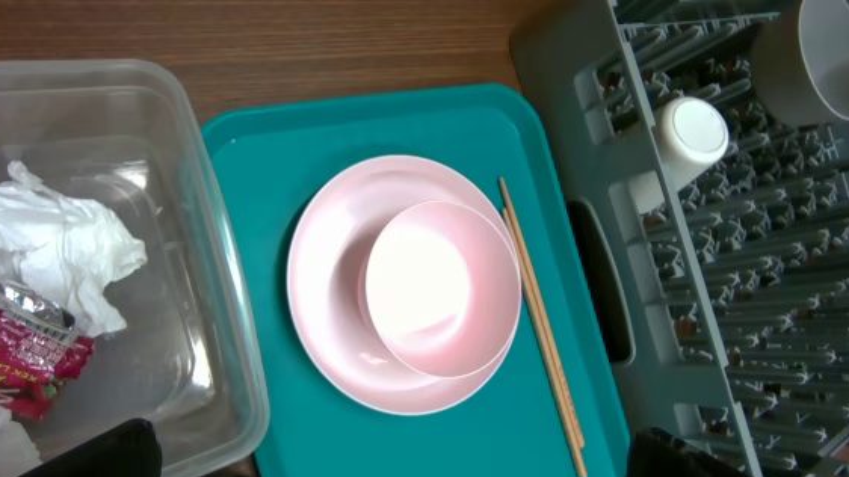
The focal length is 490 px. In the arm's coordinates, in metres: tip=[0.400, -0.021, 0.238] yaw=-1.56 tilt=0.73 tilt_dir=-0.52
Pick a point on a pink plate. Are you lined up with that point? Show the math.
Pink plate: at (392, 181)
Going straight down, the gripper lands at: (262, 389)
Error right in the image ≈ 0.101 m
Error up in the image ≈ 0.142 m
Image right, in the arm's axes = (cos(yaw), sin(yaw)) = (cos(-1.56), sin(-1.56)) = (0.011, -1.000)
Image up, in the arm's axes = (-sin(yaw), cos(yaw)) = (1.000, 0.011)
Move = error right × image right + error up × image up = 0.101 × (0.011, -1.000) + 0.142 × (1.000, 0.011) = (0.143, -0.099) m
Goal = tip + move = (0.400, -0.021) + (0.143, -0.099) = (0.543, -0.120) m
Length of the move = √(0.143² + (-0.099)²) = 0.174 m
Lined up (within 0.02 m)? 0.174 ≥ 0.02, so no
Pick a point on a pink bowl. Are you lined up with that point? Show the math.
Pink bowl: at (443, 281)
Going straight down, the gripper lands at: (262, 389)
Error right in the image ≈ 0.147 m
Error up in the image ≈ 0.071 m
Image right, in the arm's axes = (cos(yaw), sin(yaw)) = (cos(-1.56), sin(-1.56)) = (0.011, -1.000)
Image up, in the arm's axes = (-sin(yaw), cos(yaw)) = (1.000, 0.011)
Move = error right × image right + error up × image up = 0.147 × (0.011, -1.000) + 0.071 × (1.000, 0.011) = (0.073, -0.146) m
Goal = tip + move = (0.400, -0.021) + (0.073, -0.146) = (0.473, -0.167) m
Length of the move = √(0.073² + (-0.146)²) = 0.163 m
Lined up (within 0.02 m)? 0.163 ≥ 0.02, so no
